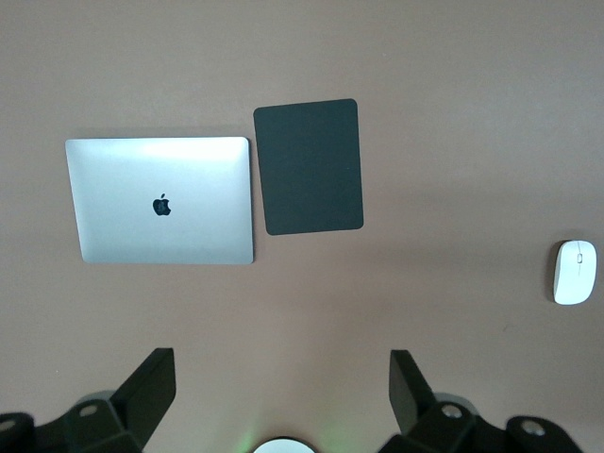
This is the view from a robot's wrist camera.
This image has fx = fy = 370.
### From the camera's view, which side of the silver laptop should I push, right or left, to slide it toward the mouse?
left

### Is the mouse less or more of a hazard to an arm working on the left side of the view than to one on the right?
less

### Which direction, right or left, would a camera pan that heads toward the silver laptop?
left

